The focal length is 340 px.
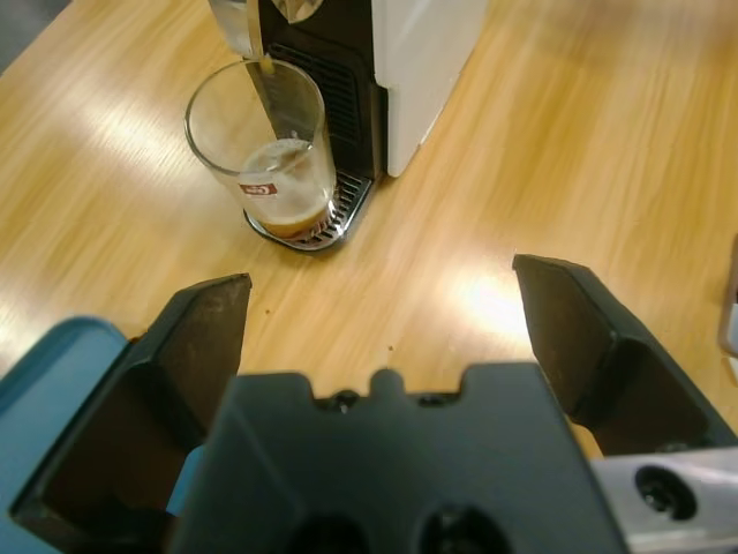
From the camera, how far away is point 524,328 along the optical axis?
0.255 meters

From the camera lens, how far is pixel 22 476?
0.229 meters

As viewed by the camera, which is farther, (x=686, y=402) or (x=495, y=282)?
(x=495, y=282)

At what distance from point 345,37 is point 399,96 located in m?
0.051

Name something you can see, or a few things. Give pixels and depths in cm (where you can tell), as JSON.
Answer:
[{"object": "small clear glass", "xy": [266, 144]}, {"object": "small metal drip grate", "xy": [343, 218], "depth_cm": 25.1}]

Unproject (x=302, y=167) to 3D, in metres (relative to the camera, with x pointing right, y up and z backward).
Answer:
(-0.039, 0.069, -0.180)

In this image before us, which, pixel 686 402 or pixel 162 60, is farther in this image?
pixel 162 60

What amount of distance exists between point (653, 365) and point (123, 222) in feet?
1.135

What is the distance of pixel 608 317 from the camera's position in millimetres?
76

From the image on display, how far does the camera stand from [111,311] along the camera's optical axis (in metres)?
0.260

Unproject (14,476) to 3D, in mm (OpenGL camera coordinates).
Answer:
(-256, -125, -229)

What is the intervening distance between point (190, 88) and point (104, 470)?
0.361 meters

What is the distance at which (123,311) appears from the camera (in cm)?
26.0

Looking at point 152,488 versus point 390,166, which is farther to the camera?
point 390,166

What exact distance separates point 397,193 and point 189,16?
0.289 m

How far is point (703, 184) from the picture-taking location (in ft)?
0.937

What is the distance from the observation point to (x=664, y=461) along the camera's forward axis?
0.048 metres

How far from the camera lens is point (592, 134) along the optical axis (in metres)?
0.298
